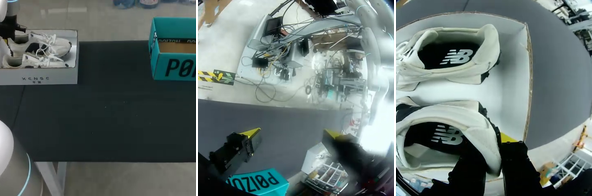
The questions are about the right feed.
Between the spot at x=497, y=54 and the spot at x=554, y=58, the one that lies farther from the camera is the spot at x=554, y=58.
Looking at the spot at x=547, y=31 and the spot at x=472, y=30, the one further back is the spot at x=547, y=31.
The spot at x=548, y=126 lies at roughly twenty-eight centimetres from the camera.
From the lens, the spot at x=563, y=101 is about twenty-nine centimetres away.
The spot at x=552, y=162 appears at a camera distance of one hundred sixty-six centimetres.
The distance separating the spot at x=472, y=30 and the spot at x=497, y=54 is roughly five centimetres.
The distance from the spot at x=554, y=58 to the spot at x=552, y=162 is two hundred eighty-eight centimetres.
